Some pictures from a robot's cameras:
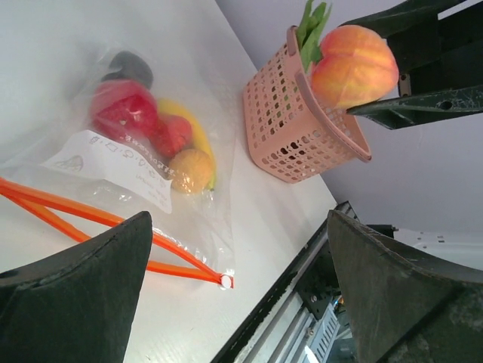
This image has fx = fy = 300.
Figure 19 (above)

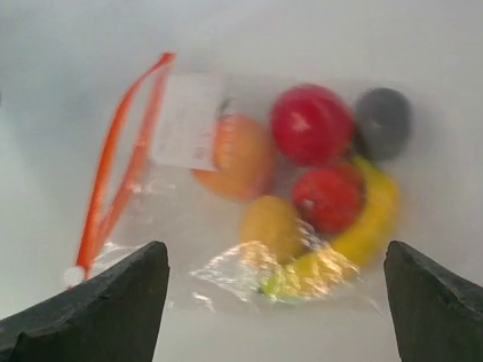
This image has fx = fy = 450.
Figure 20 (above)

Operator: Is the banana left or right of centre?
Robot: right
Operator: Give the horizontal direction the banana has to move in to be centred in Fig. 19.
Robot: right
